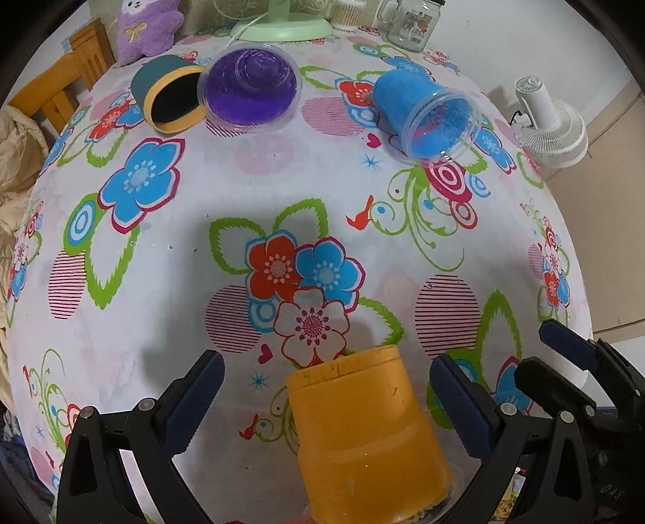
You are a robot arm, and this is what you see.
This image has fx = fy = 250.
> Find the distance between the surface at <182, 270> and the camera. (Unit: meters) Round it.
0.13 m
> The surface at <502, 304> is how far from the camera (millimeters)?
163 mm
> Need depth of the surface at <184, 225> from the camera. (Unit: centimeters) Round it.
14 cm
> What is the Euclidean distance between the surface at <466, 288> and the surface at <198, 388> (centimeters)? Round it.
18 cm
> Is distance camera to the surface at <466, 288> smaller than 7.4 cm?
no
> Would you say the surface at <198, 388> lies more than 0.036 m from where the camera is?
yes
